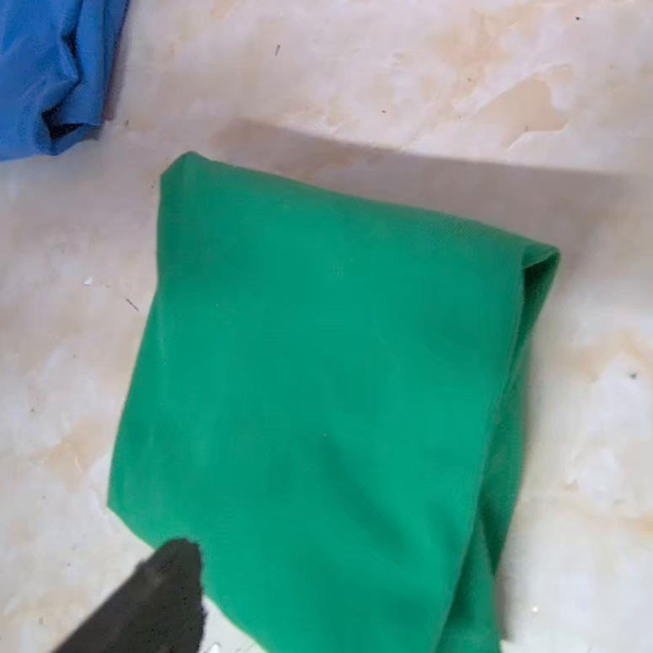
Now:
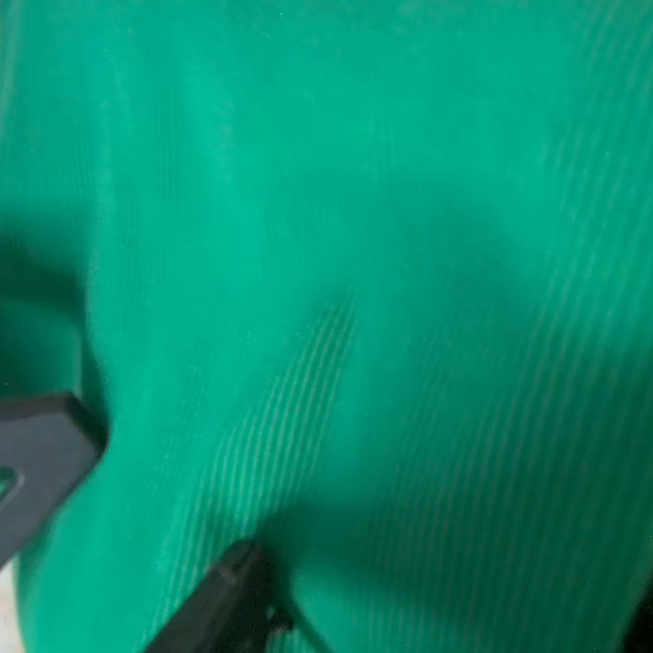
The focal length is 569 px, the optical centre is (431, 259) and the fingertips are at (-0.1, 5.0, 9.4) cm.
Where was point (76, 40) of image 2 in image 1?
[240, 217]
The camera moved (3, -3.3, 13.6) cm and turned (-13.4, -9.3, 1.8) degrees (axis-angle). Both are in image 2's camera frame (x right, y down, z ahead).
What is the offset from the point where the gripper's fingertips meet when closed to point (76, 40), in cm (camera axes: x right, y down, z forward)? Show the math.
Same point in image 1: (240, 217)
Lens distortion: small
With the camera's turn undone = (240, 217) rotated by (13.4, 9.3, -1.8) degrees = (329, 87)
Parallax in x = 329 - 76 = 253 px
Pixels from centre = 329 - 431 = -102 px
Depth = (focal length * move right - pixels from centre * move ahead) / parallax = (569 * 3 - (-102) * 13.6) / 253 = (1707 - (-1387.2)) / 253 = 3094.2 / 253 = 12.2 cm
Right of the camera: about -7.6 cm
Down from the camera: about -4.5 cm
From the fingertips = (right, down, depth) - fingertips = (-7.6, -4.5, 12.2) - (-0.1, 5.0, 9.4) = (-7.5, -9.5, 2.8) cm
Would closing now pinch that exact spot? no
